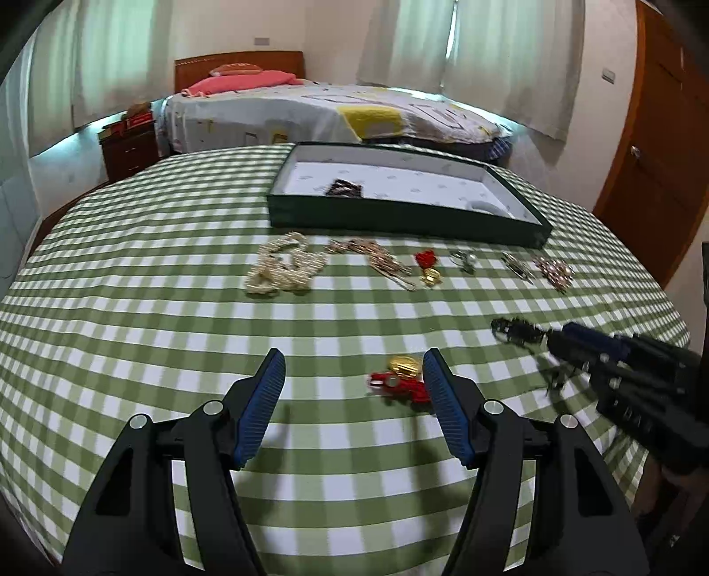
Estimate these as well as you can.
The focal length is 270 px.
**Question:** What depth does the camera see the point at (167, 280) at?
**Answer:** 7.5in

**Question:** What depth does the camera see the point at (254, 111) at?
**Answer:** 28.3in

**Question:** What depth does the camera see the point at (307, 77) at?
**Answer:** 88.4in

